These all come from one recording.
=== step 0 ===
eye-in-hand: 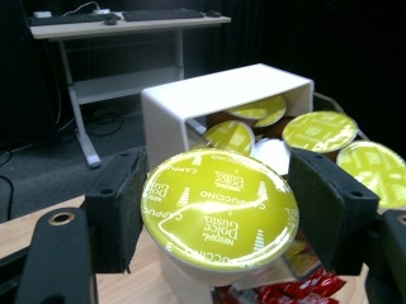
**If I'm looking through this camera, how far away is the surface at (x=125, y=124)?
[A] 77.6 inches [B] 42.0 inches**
[A] 77.6 inches

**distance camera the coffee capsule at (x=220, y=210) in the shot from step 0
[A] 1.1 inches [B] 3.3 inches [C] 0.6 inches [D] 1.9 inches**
[B] 3.3 inches

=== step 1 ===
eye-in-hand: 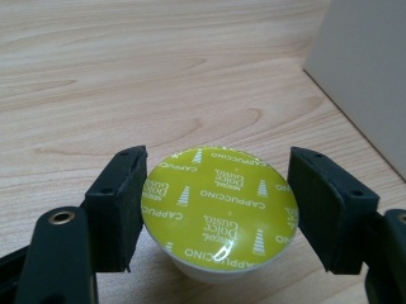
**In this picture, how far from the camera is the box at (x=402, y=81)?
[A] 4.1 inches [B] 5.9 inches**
[B] 5.9 inches

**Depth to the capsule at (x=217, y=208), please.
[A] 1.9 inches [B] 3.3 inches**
[B] 3.3 inches

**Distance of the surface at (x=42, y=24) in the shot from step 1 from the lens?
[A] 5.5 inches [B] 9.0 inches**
[B] 9.0 inches

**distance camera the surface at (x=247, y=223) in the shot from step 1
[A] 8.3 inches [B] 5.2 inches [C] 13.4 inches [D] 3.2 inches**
[D] 3.2 inches

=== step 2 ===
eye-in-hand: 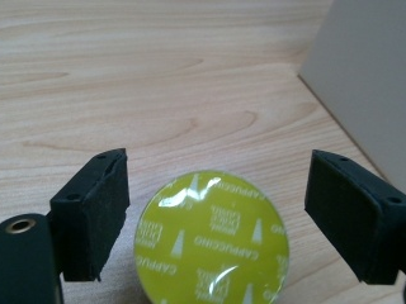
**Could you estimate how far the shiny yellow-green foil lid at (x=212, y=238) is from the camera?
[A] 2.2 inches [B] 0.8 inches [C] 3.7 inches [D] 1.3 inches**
[C] 3.7 inches

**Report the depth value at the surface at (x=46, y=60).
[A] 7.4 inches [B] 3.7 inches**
[A] 7.4 inches

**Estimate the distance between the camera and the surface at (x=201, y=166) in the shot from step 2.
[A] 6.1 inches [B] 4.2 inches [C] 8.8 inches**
[A] 6.1 inches

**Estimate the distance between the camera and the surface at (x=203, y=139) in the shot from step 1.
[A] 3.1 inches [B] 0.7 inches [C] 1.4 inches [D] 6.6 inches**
[D] 6.6 inches

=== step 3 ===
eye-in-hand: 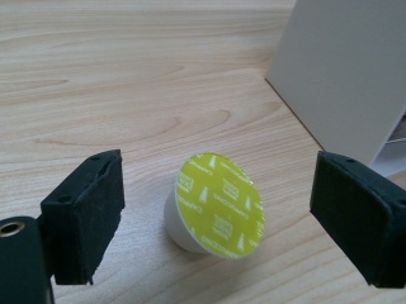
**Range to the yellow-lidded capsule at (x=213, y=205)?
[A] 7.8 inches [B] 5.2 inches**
[B] 5.2 inches

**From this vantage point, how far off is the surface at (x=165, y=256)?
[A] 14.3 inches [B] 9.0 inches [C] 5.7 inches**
[C] 5.7 inches

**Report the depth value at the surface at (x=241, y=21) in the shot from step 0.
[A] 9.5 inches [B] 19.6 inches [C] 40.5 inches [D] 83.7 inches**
[D] 83.7 inches

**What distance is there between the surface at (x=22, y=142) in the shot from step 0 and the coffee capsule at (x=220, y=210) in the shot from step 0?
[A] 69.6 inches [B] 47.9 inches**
[A] 69.6 inches

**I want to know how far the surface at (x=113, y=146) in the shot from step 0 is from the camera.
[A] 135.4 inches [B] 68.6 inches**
[B] 68.6 inches

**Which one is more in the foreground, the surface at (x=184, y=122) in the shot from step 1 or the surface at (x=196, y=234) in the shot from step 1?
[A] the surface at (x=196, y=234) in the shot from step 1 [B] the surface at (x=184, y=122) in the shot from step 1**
[A] the surface at (x=196, y=234) in the shot from step 1

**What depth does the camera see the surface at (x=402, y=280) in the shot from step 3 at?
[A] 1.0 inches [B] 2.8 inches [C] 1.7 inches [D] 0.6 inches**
[B] 2.8 inches

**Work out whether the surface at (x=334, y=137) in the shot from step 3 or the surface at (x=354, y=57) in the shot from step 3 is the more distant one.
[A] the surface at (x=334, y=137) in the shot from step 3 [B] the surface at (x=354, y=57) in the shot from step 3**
[A] the surface at (x=334, y=137) in the shot from step 3

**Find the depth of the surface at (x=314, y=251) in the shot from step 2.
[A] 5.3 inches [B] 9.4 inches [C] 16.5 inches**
[A] 5.3 inches

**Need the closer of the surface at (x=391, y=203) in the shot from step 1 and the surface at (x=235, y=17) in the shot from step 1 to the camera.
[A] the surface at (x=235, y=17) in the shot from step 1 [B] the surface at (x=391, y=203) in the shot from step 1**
[B] the surface at (x=391, y=203) in the shot from step 1

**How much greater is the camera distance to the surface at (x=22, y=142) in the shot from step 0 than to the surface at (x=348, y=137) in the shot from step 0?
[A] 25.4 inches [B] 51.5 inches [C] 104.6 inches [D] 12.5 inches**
[B] 51.5 inches

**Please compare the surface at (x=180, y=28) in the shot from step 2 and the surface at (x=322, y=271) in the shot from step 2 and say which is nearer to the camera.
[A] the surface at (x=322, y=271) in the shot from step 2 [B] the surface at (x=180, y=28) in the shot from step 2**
[A] the surface at (x=322, y=271) in the shot from step 2

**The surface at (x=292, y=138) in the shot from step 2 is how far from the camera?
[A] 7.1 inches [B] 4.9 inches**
[A] 7.1 inches

